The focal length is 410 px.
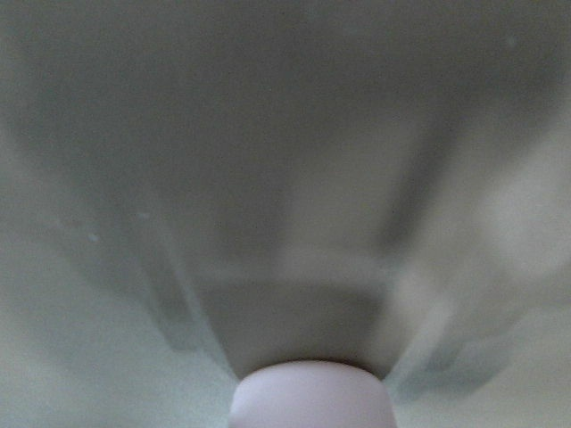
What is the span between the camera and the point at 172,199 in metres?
0.08

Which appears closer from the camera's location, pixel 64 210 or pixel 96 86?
pixel 96 86

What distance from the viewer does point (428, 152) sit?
7.2cm

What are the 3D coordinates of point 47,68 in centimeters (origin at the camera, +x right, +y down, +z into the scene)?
(-3.6, -2.2, 6.1)

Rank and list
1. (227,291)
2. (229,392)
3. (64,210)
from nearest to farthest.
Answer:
(64,210) < (227,291) < (229,392)

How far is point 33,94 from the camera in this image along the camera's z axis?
65 millimetres

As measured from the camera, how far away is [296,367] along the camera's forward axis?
137mm

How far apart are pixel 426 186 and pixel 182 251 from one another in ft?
0.18

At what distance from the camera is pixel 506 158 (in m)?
0.07

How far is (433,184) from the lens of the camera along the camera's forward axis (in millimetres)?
78

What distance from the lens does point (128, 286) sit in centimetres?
10.8

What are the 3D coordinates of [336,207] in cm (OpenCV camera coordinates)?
(1.0, -0.1, 8.3)

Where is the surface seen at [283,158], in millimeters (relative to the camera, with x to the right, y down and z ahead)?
(-1, -10, 74)

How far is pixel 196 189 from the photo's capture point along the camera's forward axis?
0.263 feet

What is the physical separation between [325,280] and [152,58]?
0.07 meters

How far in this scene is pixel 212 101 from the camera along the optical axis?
0.07m

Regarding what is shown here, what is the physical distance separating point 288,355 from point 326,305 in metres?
0.04

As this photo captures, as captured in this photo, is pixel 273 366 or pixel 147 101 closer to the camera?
pixel 147 101

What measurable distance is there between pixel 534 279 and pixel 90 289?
0.372 feet

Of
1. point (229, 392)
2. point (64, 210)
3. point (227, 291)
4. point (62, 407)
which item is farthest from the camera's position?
point (62, 407)

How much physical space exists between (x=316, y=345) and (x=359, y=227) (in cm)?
6.0

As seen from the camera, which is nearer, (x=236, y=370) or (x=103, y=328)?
(x=103, y=328)

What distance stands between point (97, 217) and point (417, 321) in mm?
89
